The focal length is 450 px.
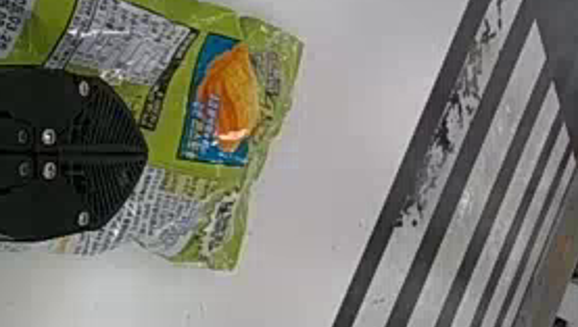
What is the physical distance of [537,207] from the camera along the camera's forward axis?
15.183 feet

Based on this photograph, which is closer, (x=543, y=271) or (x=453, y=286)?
(x=453, y=286)

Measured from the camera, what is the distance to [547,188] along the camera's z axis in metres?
4.719

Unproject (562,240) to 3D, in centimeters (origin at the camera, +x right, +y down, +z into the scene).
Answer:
(361.8, 102.0, 606.6)

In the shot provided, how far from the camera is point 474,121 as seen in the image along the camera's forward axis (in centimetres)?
271.1

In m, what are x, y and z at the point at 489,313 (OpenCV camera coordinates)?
(1.936, 1.453, 4.446)

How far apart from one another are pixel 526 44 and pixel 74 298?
131.08 inches

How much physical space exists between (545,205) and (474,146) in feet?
8.731

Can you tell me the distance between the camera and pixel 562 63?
12.383ft

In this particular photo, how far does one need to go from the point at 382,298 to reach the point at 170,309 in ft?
7.632

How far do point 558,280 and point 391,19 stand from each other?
279.76 inches

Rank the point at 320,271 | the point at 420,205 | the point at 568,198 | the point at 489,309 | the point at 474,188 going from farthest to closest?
the point at 568,198 > the point at 489,309 > the point at 474,188 > the point at 420,205 > the point at 320,271

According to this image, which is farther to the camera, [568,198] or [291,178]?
[568,198]

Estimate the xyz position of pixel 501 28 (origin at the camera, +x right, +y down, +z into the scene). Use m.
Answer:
(1.230, -0.787, 2.610)

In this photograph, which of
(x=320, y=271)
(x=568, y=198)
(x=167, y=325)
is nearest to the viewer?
(x=167, y=325)

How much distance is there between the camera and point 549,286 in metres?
6.159

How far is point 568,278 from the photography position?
6.602m

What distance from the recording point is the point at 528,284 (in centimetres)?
555.5

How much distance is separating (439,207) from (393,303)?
24.34 inches

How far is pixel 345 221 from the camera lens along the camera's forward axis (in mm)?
471

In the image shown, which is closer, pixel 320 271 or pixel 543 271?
pixel 320 271

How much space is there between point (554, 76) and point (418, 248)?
2.117 metres

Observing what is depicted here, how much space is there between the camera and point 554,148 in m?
4.414
